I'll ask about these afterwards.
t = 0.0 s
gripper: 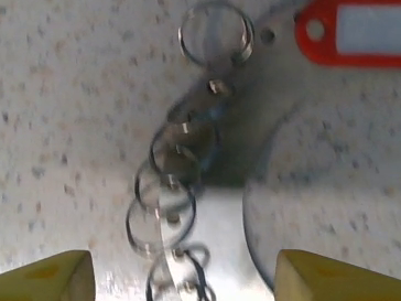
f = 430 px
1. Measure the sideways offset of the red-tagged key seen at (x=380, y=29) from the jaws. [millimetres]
59 mm to the right
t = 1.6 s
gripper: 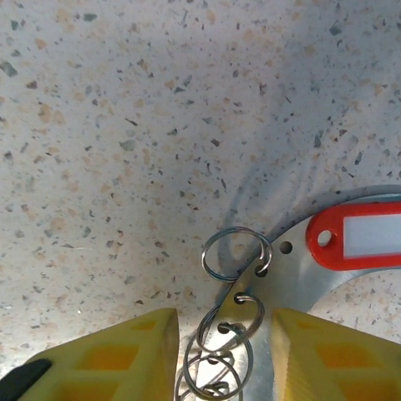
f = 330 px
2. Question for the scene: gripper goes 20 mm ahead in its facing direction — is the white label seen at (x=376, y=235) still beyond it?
yes
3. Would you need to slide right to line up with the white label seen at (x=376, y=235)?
yes
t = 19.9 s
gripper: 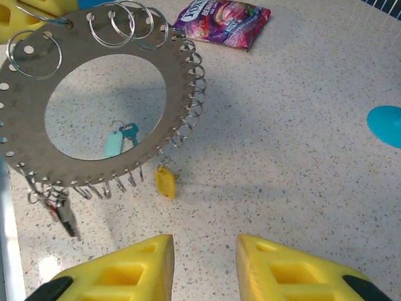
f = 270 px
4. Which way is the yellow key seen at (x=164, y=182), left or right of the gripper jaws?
left
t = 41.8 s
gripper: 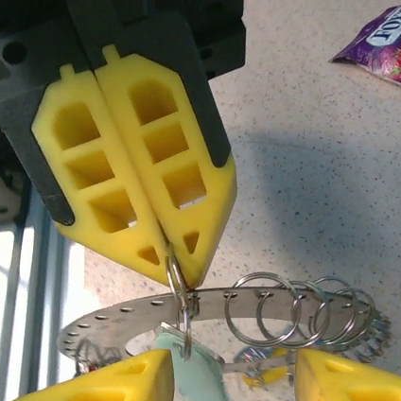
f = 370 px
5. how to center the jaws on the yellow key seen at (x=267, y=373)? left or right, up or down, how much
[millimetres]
26 mm to the right, 136 mm down
